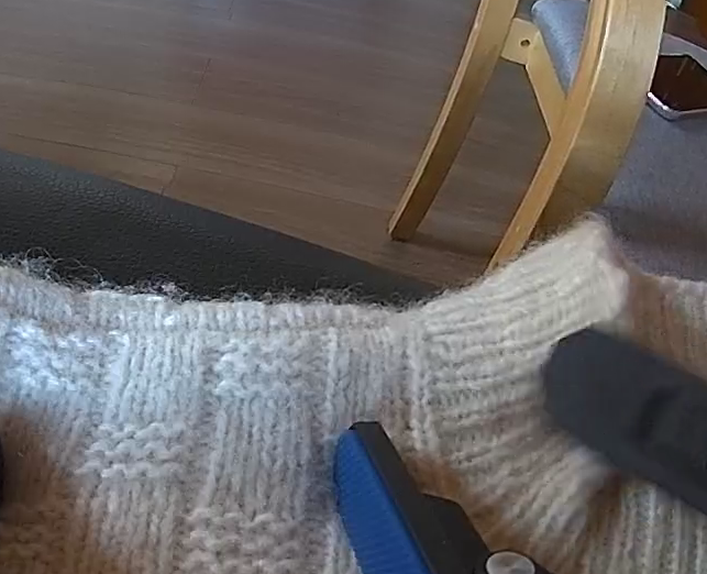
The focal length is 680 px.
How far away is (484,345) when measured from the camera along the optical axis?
0.139 metres

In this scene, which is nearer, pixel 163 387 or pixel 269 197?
pixel 163 387

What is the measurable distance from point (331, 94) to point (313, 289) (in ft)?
3.693

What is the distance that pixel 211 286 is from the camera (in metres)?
0.167

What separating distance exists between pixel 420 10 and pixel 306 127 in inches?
24.27

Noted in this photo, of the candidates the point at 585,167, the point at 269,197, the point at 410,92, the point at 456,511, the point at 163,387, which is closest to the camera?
the point at 456,511

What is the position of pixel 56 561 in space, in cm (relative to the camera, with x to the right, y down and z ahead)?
(-4.7, 4.7, 9.9)

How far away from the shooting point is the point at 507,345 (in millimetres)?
139

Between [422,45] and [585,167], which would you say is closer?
[585,167]

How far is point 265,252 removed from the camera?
0.587 feet

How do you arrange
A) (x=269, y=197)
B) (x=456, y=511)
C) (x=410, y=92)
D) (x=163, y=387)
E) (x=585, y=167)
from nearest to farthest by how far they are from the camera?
1. (x=456, y=511)
2. (x=163, y=387)
3. (x=585, y=167)
4. (x=269, y=197)
5. (x=410, y=92)

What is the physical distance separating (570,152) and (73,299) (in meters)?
0.268

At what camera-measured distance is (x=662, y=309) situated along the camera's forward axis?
0.181 metres

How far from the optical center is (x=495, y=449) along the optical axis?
5.09 inches

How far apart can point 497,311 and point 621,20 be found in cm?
22.3

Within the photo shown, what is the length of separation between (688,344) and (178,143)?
3.233 ft

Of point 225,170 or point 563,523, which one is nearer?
point 563,523

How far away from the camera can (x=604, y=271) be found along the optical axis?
13.9cm

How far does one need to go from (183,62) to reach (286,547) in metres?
1.224

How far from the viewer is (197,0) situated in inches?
53.53

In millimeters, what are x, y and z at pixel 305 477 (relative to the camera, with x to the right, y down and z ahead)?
(-8, 34, 117)

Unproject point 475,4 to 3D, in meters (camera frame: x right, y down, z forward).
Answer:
(0.353, -0.721, 1.664)

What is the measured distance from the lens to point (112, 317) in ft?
0.419
